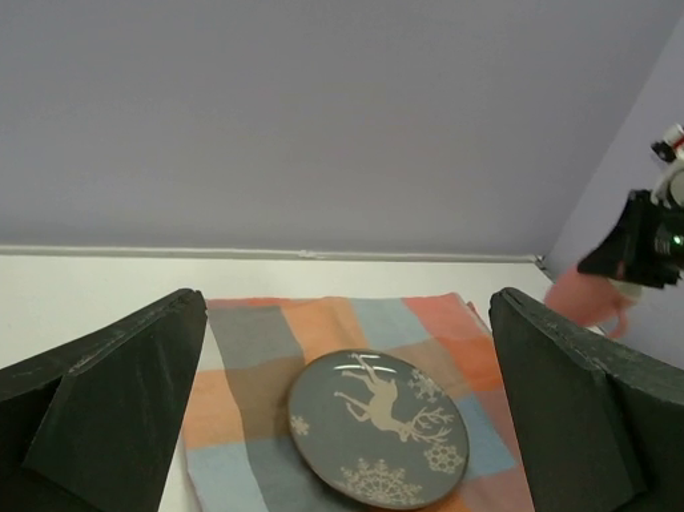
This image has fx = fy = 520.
Q1. Range to the surface at (214,57)?
(A) 0.344 m
(B) 0.641 m
(C) 0.184 m
(D) 0.099 m
A1. (B)

Q2. Report the depth value at the surface at (182,153).
(A) 0.206 m
(B) 0.381 m
(C) 0.111 m
(D) 0.705 m
A2. (D)

Q3. Please tell me the depth of the surface at (482,56) as seen from the camera.
(A) 0.756 m
(B) 2.758 m
(C) 0.396 m
(D) 1.444 m
A3. (A)

Q4. Say whether the surface at (506,166) sits closer to the lens than the surface at (587,391) does.
(A) Yes
(B) No
A4. (B)

Q5. What's the distance to the surface at (651,31) from the camera position?
(A) 0.118 m
(B) 0.825 m
(C) 0.226 m
(D) 0.432 m
A5. (B)

Q6. Guess how far the surface at (149,506) is from the lens.
(A) 0.056 m
(B) 0.117 m
(C) 0.245 m
(D) 0.512 m
A6. (B)

Q7. Please compute the straight-line distance between the surface at (182,153) and the surface at (482,56).
(A) 0.103 m
(B) 0.455 m
(C) 0.216 m
(D) 0.049 m
A7. (B)

